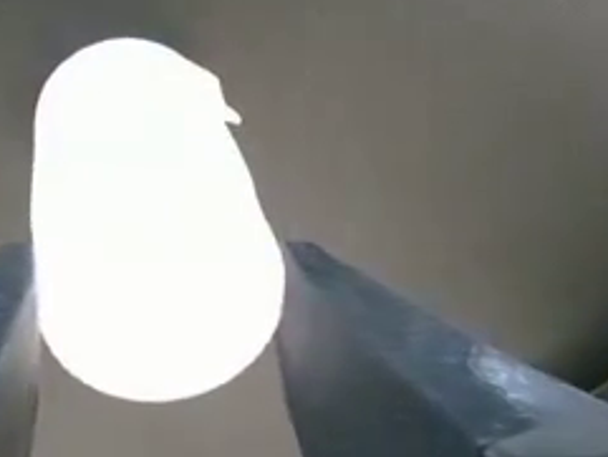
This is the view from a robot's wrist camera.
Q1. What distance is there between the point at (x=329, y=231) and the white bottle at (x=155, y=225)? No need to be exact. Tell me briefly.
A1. Estimated: 3 inches.

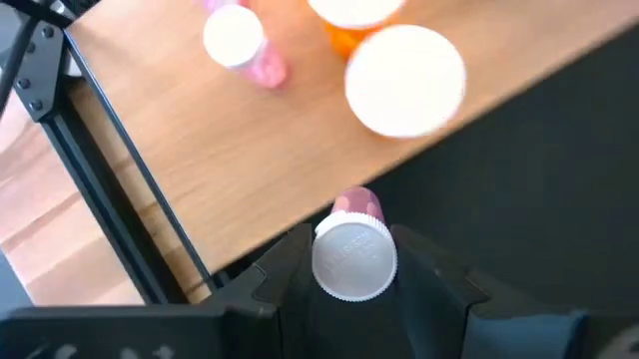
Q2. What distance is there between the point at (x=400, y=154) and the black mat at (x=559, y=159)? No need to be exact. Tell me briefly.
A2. Estimated: 5 inches.

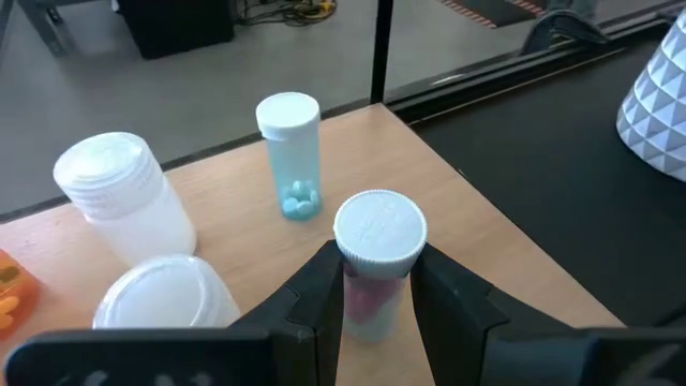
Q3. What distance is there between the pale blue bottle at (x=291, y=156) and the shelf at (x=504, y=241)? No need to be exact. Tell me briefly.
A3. Estimated: 4 inches.

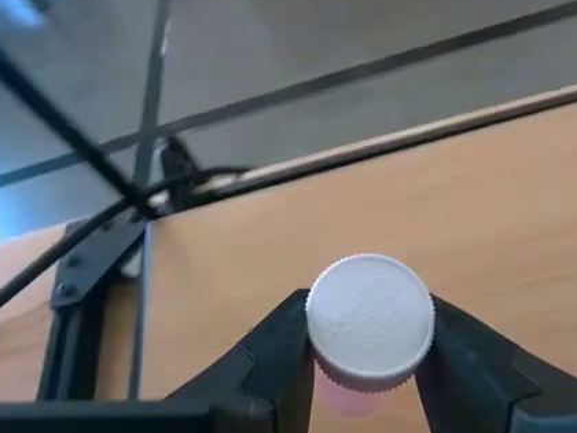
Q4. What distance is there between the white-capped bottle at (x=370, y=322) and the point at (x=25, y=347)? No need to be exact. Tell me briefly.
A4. Estimated: 11 inches.

